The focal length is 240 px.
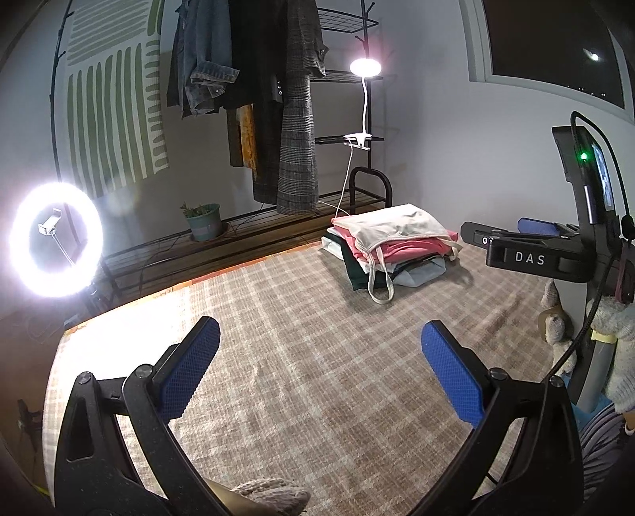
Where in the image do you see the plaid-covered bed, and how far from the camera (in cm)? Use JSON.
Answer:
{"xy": [310, 357], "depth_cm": 33.3}

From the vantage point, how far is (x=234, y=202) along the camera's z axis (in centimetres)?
143.3

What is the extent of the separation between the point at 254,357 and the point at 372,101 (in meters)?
1.666

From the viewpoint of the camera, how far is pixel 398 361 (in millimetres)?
319

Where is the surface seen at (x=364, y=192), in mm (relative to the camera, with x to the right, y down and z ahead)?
(250, -318, 1264)

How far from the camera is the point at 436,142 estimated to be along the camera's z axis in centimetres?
110.7

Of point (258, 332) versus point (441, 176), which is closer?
point (258, 332)

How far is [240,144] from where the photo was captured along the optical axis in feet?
2.707

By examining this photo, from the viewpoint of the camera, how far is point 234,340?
0.367 meters

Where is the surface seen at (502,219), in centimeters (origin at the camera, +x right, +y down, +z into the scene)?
(87.3, -15.0, 90.1)

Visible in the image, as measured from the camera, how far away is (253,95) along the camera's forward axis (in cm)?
58.7

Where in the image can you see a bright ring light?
(56, 240)

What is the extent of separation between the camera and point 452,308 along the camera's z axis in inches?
15.68

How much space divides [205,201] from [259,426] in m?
1.360

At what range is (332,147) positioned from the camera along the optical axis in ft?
5.159

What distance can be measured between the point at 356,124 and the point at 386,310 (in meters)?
1.508

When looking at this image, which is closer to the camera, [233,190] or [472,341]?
[472,341]

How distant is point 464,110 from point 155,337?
1416 mm

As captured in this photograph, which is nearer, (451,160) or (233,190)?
(451,160)
